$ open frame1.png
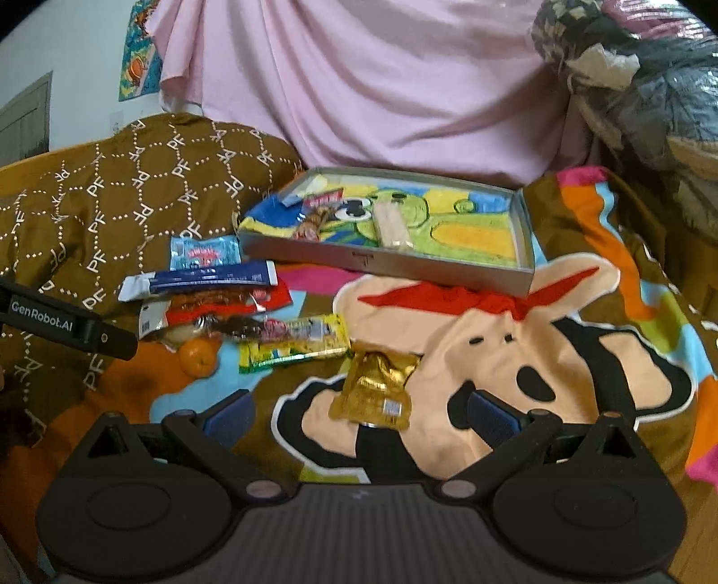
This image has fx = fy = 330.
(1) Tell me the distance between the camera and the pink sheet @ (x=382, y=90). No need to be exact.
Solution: The depth is 21 in.
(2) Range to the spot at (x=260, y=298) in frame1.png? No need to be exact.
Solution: 13 in or so.
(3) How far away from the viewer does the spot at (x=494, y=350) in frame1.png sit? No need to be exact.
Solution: 11 in.
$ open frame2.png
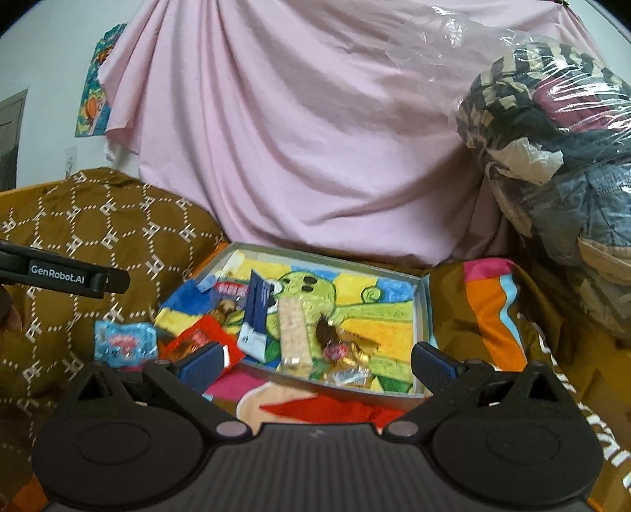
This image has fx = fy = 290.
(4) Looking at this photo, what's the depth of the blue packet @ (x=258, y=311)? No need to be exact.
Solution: Roughly 16 in.
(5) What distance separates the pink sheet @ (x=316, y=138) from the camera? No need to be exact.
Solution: It's about 21 in away.
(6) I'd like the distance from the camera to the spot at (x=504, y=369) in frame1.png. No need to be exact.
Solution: Close to 10 in.
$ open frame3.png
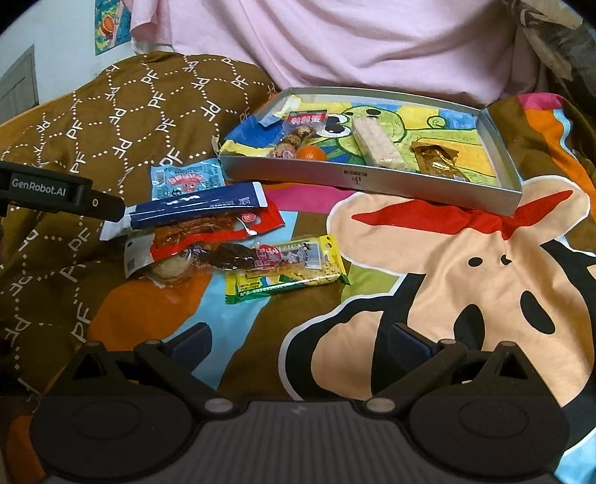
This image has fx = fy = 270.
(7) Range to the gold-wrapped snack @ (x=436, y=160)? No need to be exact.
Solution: The camera is 11 in from the gold-wrapped snack @ (x=436, y=160).
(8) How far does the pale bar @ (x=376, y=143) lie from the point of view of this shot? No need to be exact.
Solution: The camera is 11 in from the pale bar @ (x=376, y=143).
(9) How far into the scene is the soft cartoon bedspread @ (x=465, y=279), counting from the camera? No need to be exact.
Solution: I'd estimate 8 in.
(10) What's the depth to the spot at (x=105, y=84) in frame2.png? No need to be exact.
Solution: The depth is 17 in.
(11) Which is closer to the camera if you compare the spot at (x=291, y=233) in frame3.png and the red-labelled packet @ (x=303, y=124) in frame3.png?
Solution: The nearer one is the spot at (x=291, y=233) in frame3.png.
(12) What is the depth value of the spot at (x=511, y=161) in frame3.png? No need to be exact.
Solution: I'd say 10 in.
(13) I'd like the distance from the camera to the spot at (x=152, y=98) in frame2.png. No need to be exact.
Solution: 20 in or so.
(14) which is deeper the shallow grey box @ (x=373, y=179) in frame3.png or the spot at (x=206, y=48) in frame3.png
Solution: The spot at (x=206, y=48) in frame3.png is further.
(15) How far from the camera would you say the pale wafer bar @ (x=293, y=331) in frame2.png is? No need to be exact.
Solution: It's 14 in away.
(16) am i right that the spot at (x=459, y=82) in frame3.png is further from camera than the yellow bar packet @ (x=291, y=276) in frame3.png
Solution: Yep.
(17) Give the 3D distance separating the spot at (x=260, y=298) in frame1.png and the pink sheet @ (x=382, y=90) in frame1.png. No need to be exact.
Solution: Around 18 in.
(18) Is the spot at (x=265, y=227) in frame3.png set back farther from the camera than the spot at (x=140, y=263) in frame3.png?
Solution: Yep.
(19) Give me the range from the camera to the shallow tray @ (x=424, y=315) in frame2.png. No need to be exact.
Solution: It's 16 in away.
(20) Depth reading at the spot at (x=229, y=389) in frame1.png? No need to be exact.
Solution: Somewhere near 10 in.
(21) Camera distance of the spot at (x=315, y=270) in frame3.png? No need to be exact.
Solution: About 10 in from the camera.
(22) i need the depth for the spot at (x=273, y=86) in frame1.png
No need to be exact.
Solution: The spot at (x=273, y=86) in frame1.png sits about 20 in away.
